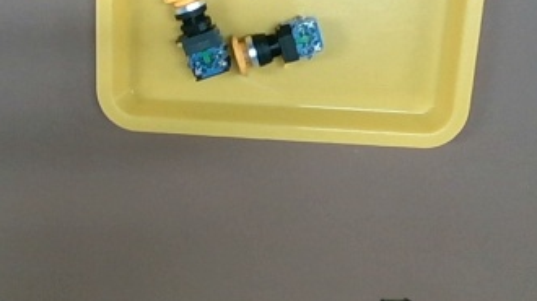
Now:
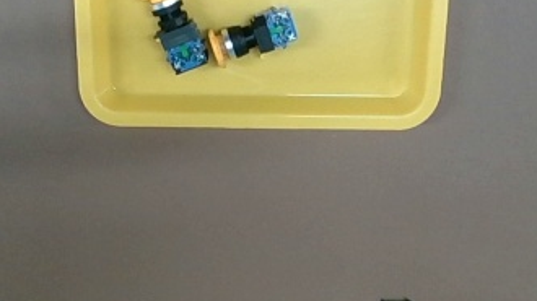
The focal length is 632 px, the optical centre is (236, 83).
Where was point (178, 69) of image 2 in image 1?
[199, 75]
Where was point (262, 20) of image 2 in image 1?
[288, 29]
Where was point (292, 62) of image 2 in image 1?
[316, 73]
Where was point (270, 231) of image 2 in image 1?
[285, 246]
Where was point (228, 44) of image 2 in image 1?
[252, 52]
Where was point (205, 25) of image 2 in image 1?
[229, 31]
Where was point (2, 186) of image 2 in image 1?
[13, 186]
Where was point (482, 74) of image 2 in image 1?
[512, 94]
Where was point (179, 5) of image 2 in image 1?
[203, 10]
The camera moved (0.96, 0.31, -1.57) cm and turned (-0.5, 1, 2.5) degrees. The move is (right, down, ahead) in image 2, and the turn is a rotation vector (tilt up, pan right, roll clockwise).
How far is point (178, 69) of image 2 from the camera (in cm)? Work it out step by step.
In image 1: (199, 75)
Lens distortion: small
With the camera's turn undone = (199, 75) rotated by (0.5, -1, -2.5) degrees = (187, 71)
Parallax in x = 187 - 178 = 9 px, too small to triangulate
Estimated depth ~ 57.6 cm
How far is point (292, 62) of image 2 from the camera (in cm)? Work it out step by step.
In image 1: (316, 73)
Lens distortion: small
With the camera's turn undone = (316, 73) rotated by (0.5, -1, -2.5) degrees = (304, 64)
Parallax in x = 304 - 292 = 12 px
Pixels from centre = 304 - 236 = 68 px
Depth = (focal length * move right - pixels from centre * move ahead) / parallax = (632 * 0.96 - 68 * (-1.57)) / 12 = (606.72 - (-106.76)) / 12 = 713.48 / 12 = 59.5 cm
